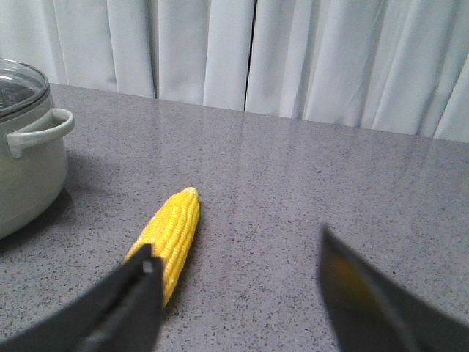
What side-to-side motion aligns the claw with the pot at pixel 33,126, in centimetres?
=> left by 19.4 cm
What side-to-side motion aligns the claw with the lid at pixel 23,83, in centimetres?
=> left by 24.8 cm
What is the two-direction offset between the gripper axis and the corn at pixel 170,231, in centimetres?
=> left by 6.4 cm and down by 10.9 cm
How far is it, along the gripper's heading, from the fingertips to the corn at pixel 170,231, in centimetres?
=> 20.6 cm
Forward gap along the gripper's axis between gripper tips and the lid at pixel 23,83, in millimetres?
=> 332 mm
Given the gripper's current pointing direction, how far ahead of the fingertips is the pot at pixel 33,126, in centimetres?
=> 23.8 cm
